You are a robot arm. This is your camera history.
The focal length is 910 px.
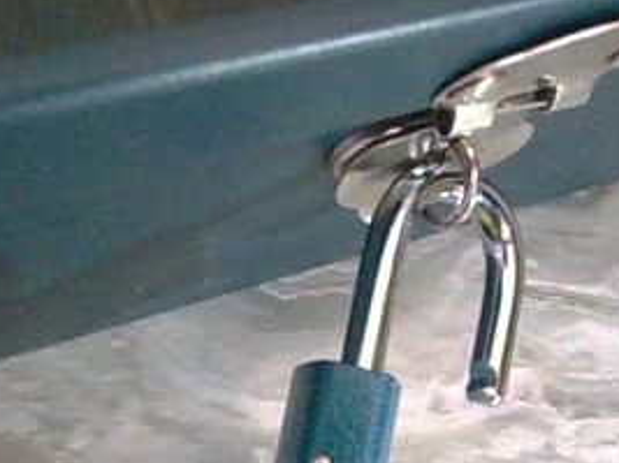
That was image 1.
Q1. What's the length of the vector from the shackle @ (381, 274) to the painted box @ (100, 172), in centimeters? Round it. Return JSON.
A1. {"estimate_cm": 3}

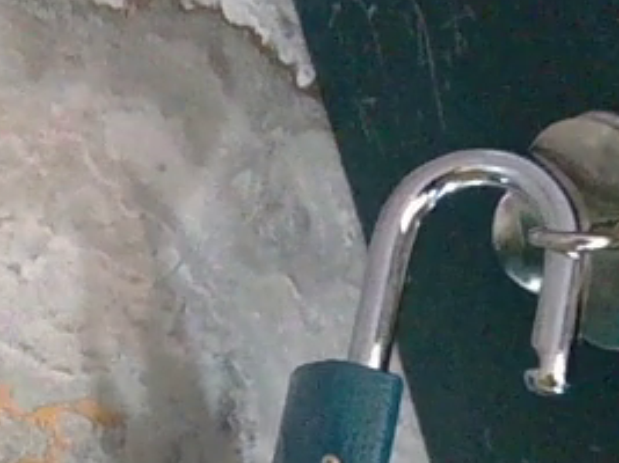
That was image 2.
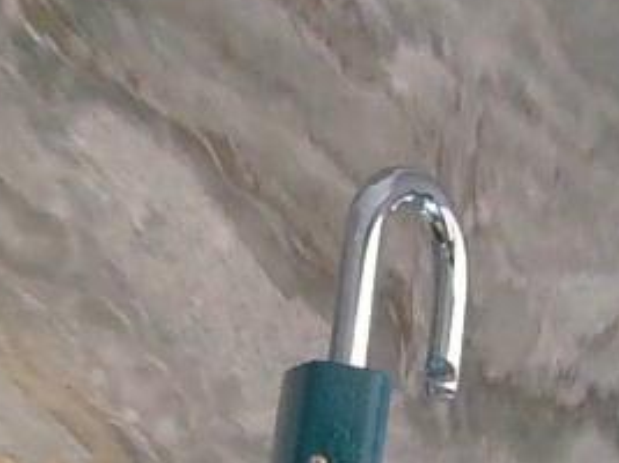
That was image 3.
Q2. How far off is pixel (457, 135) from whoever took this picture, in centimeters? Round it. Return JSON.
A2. {"estimate_cm": 45}

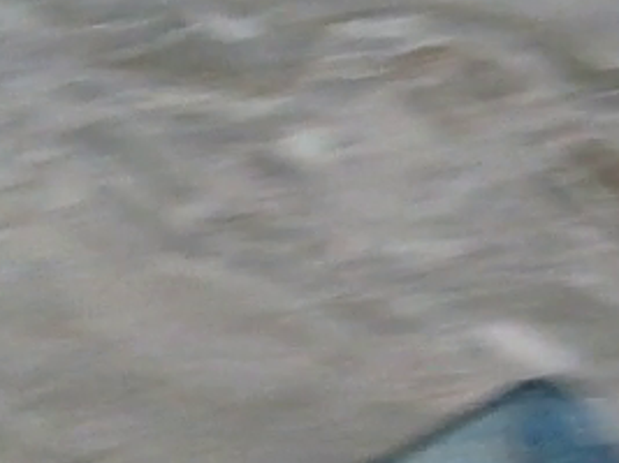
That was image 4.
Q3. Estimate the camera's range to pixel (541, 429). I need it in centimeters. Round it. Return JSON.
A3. {"estimate_cm": 22}

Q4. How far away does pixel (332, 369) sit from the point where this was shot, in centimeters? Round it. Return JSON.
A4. {"estimate_cm": 30}

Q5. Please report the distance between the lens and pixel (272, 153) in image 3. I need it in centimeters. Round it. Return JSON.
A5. {"estimate_cm": 35}

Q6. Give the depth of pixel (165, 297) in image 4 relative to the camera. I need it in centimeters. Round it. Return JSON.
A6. {"estimate_cm": 31}

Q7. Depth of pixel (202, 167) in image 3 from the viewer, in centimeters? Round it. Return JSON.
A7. {"estimate_cm": 32}

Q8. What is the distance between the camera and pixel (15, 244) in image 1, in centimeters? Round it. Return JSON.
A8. {"estimate_cm": 7}

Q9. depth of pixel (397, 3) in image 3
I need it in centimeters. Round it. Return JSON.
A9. {"estimate_cm": 44}

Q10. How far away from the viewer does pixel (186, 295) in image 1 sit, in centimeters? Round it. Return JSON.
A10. {"estimate_cm": 12}

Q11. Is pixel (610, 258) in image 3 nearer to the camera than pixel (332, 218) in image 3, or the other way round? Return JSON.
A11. {"estimate": "pixel (332, 218) in image 3"}

